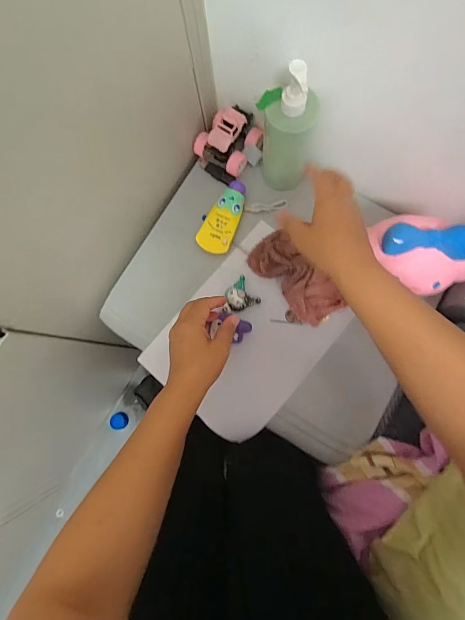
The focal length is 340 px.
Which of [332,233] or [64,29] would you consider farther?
[64,29]

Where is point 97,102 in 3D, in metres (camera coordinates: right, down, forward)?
(-0.173, -0.267, 0.436)

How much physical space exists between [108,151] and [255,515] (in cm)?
55.7

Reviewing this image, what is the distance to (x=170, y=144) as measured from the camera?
52.1cm

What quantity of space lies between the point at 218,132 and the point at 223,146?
2.1 centimetres

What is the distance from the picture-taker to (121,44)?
1.406 feet

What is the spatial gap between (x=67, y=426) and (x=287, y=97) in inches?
33.44

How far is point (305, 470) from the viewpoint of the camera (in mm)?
527

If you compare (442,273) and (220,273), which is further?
(220,273)

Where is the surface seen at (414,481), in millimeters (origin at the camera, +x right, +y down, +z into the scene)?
(222, 209, 422)

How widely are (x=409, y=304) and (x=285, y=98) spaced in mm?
282

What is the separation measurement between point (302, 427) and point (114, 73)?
54.5 centimetres

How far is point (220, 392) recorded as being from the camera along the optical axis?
1.776ft

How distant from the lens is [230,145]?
1.693 ft

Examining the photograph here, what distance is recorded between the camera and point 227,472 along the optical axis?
0.531 m

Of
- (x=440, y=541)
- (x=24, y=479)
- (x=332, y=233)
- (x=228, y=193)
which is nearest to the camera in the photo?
(x=332, y=233)

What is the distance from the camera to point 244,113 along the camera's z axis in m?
0.528

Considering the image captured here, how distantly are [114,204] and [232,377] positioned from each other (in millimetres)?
312

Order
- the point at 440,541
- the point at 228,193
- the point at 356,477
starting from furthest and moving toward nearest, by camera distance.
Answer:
the point at 228,193
the point at 356,477
the point at 440,541

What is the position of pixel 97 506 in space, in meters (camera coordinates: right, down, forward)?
(-0.120, 0.176, 0.318)

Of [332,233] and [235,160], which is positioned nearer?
[332,233]

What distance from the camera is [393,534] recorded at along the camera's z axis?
0.414 meters

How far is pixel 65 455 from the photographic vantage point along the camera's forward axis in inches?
34.06
